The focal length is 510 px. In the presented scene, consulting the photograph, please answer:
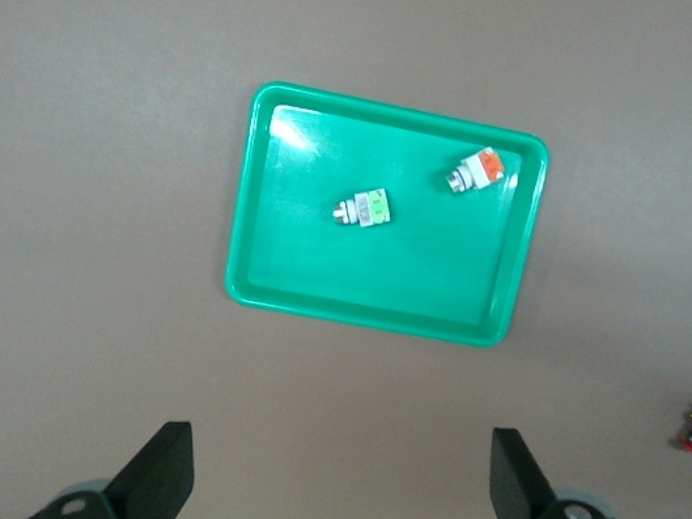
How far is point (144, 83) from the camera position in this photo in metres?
0.578

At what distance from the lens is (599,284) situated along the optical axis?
61.3cm

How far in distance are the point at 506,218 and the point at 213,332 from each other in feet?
1.250

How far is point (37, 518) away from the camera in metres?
0.105

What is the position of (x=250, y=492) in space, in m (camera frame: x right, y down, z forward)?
(-0.124, 0.304, 0.662)

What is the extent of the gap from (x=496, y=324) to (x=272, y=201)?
303mm

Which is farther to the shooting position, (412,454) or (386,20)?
(412,454)

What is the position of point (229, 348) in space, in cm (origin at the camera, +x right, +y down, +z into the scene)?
(-14.2, 10.9, 62.9)

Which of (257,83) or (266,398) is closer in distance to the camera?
(257,83)

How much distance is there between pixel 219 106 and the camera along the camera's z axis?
581 millimetres

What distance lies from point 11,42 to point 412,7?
441 mm

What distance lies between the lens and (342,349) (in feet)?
2.063

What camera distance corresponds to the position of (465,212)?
60.0 cm

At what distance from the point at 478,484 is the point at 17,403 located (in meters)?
0.593

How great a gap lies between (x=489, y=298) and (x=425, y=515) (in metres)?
0.308

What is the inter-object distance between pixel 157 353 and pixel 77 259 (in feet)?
0.474

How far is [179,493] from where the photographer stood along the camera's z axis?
0.145 m

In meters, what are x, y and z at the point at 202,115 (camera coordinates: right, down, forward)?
(-0.162, -0.163, 0.583)

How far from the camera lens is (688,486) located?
2.162 feet

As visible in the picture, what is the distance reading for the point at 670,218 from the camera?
0.599m

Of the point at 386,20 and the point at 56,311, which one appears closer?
the point at 386,20
